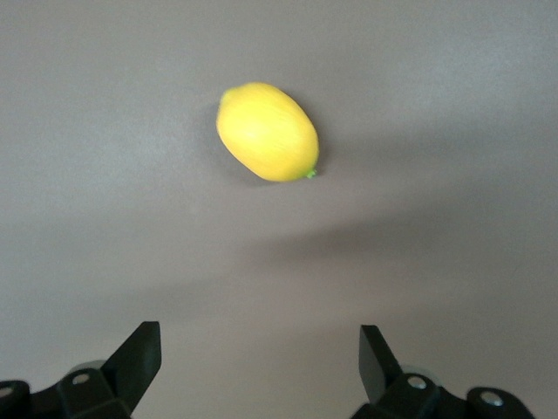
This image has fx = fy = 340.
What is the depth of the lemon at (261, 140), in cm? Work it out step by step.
Actual size ≈ 6.0 cm
Opposite edges: (241, 161), (298, 105)
Apparent size = sqrt((298 - 241)^2 + (161 - 105)^2) = 80 px
Depth = focal length * actual size / apparent size = 340 * 6.0 / 80 = 25.5 cm
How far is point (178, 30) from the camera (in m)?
0.279
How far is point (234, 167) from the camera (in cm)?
30.1
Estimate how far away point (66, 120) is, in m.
0.293
